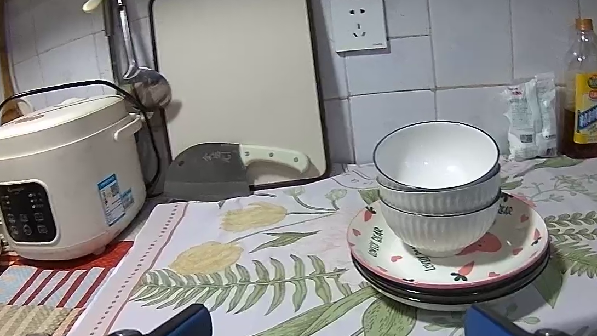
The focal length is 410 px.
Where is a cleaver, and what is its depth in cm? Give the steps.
Pixel: (207, 172)
Edge pixels: (237, 144), (237, 196)
Size in the image = 196 - 144 = 52 px
True size ~ 8.4 cm
Distance from the camera = focal length * true size / size in the image = 410 * 8.4 / 52 = 66.2 cm
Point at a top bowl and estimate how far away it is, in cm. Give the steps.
Pixel: (426, 155)
Edge pixels: (373, 155), (499, 155)
Size in the image = 499 - 373 = 126 px
True size ~ 11.9 cm
Distance from the camera = focal length * true size / size in the image = 410 * 11.9 / 126 = 38.7 cm
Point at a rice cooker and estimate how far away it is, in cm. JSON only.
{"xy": [63, 167], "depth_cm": 45.0}
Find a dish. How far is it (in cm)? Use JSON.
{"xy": [514, 244], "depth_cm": 38.4}
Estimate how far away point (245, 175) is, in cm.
64.8
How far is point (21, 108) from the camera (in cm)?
65.0
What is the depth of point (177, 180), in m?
0.66
